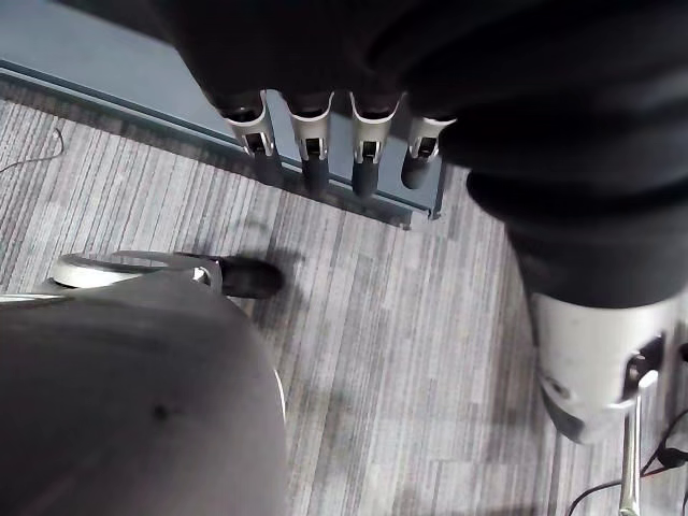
Query: How much extra depth does the point at 612,462 have over the point at 538,297? A rough figure will do.
Result: 0.71m.
Query: checking depth order, the point at 277,260 or the point at 478,343 nearer the camera?
Result: The point at 277,260.
Query: Say the depth of the point at 627,497. A rough figure will do.
Result: 0.64m.
Query: Figure out the depth difference between the point at 366,409 and the closer point at 570,403
A rough figure will do.
Result: 0.51m.
